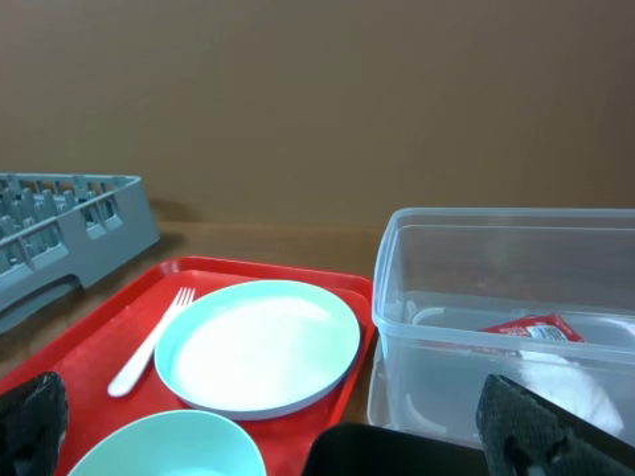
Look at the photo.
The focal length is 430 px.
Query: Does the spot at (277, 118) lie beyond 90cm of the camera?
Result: No.
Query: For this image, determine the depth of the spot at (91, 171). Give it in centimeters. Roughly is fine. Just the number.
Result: 71
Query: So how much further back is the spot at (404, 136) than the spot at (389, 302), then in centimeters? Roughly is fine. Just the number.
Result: 25
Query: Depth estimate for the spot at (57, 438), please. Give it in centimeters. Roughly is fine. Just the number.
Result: 9
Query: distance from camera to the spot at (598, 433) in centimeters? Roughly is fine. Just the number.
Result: 7
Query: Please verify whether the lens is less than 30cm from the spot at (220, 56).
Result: No.
